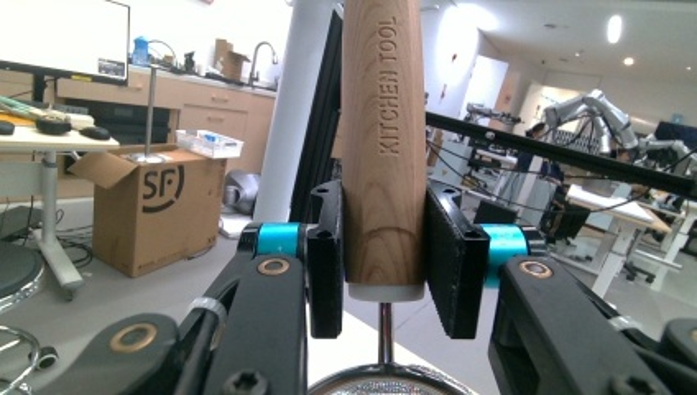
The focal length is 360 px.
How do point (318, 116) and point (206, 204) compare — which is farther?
point (206, 204)

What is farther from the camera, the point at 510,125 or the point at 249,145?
the point at 510,125

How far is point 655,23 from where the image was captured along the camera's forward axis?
418.9cm

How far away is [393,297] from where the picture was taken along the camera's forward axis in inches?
3.43

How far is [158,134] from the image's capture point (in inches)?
92.83

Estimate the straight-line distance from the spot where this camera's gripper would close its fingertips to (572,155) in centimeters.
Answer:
88.2

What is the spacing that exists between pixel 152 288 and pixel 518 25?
5.27m

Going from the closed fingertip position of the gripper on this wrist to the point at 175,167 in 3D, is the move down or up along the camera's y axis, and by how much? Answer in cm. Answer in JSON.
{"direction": "up", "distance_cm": 14.3}

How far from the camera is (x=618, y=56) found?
4446 mm

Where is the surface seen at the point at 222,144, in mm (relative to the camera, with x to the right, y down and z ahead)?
(-622, -264, 1762)

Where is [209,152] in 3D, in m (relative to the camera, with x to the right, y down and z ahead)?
(-0.692, -0.225, 1.773)

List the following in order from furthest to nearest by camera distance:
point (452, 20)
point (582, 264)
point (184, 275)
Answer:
point (452, 20)
point (582, 264)
point (184, 275)

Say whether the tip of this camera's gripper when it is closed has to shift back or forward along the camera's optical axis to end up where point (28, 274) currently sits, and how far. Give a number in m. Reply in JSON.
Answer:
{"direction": "forward", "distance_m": 0.731}

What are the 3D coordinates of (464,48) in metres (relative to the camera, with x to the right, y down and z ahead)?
(1.548, -1.992, 4.758)

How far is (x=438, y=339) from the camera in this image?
1.67 m

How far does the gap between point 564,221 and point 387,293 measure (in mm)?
3796

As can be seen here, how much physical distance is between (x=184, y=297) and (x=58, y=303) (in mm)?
434

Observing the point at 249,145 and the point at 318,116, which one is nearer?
the point at 318,116

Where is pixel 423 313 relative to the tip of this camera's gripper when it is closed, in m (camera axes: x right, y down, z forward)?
(0.382, 0.602, 1.760)

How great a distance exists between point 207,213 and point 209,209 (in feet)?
0.06

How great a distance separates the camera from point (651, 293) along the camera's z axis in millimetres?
2987

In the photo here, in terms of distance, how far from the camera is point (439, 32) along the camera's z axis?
478.9cm

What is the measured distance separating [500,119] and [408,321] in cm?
341.8

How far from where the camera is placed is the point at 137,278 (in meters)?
1.57

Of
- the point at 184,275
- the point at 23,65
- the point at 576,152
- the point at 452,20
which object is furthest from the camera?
the point at 452,20

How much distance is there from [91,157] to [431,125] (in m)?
1.38

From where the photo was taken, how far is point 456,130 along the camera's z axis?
98.5cm
